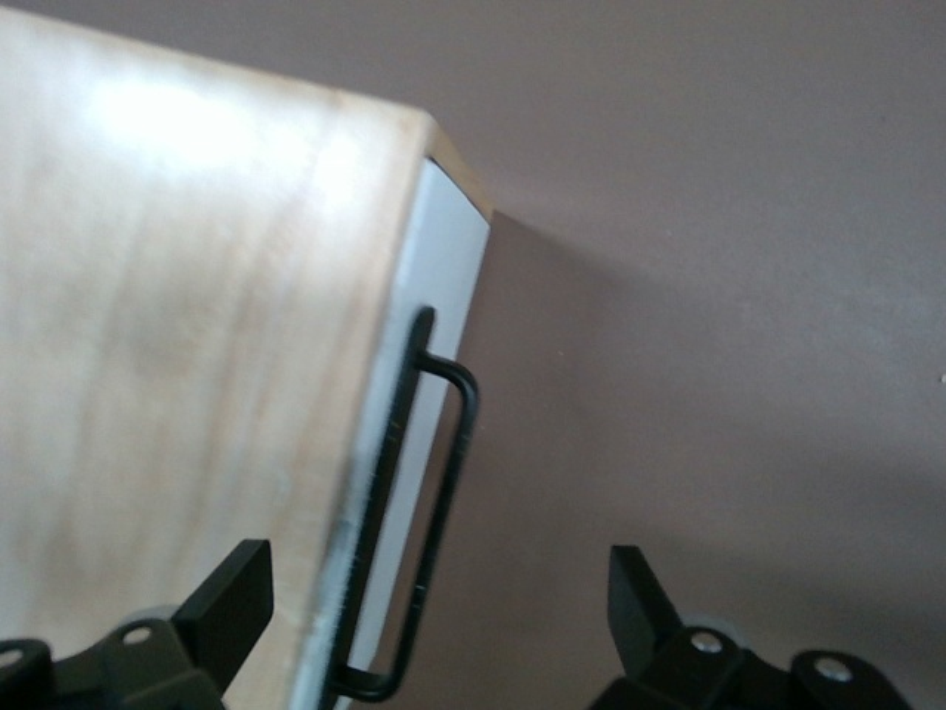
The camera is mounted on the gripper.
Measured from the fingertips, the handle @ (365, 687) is 106 millimetres away.
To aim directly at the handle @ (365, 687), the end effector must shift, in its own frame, down.
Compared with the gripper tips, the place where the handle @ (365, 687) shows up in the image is lower.
